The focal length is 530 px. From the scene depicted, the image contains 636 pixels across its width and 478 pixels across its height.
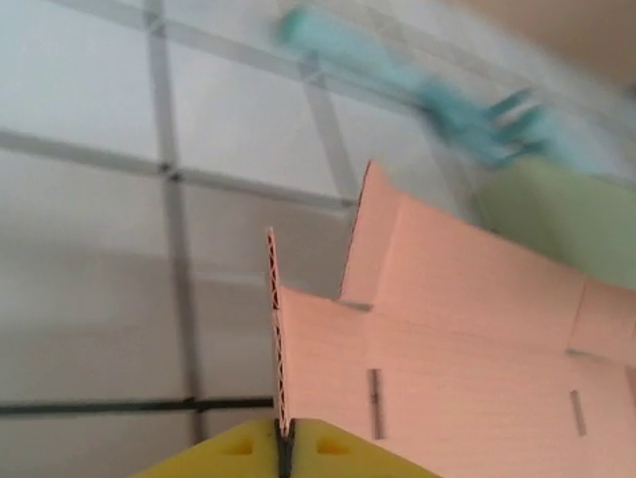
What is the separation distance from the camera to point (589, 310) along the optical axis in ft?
0.797

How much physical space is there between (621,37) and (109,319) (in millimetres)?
748

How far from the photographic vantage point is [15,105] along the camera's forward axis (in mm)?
200

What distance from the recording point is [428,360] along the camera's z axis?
17.7cm

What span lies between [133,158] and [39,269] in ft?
0.221

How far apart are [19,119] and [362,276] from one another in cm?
14.6

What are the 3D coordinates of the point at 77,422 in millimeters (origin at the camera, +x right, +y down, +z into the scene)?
(-71, 54, 150)

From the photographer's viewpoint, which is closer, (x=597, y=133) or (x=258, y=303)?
(x=258, y=303)

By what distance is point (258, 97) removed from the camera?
0.290 m

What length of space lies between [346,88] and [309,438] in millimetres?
295

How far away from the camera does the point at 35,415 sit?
0.145 meters

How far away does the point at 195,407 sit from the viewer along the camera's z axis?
0.173 metres

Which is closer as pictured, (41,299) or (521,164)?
(41,299)

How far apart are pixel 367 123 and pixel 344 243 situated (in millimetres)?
108

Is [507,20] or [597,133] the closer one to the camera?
[597,133]

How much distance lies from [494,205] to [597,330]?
0.116 meters

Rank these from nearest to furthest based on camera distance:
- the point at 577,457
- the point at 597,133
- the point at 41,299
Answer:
the point at 41,299 → the point at 577,457 → the point at 597,133

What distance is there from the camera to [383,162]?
0.323 meters

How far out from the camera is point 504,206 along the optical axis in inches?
13.20

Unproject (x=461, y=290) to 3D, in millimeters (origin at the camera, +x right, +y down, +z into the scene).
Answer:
(51, 18, 192)

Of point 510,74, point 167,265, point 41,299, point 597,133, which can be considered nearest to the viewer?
point 41,299

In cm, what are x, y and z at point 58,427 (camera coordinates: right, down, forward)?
(-7.5, 5.5, 14.7)

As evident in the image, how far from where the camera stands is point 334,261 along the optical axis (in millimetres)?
250
